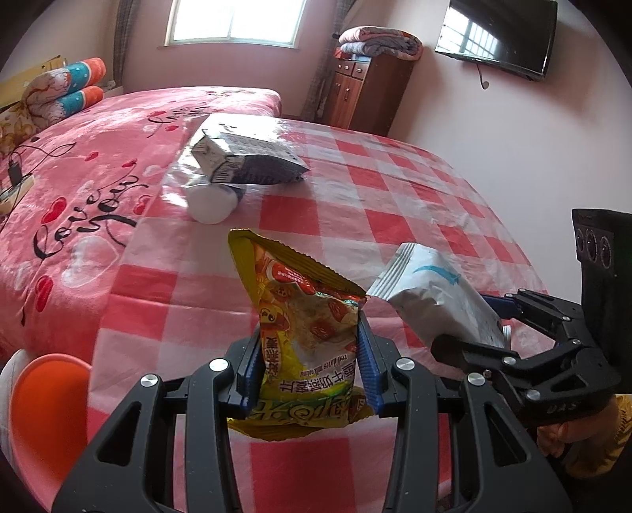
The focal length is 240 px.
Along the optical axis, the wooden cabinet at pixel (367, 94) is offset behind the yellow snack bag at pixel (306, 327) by 121.5 cm.
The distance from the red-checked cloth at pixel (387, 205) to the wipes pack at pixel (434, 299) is 19.6 cm.
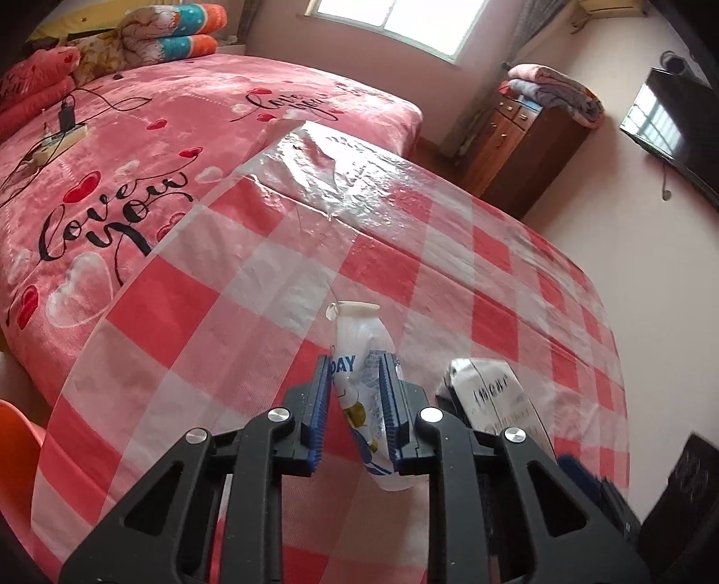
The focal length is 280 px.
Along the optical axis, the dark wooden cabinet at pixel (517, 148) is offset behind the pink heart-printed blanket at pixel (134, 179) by 80.3 cm.
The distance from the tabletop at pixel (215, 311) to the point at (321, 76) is 148.4 cm.
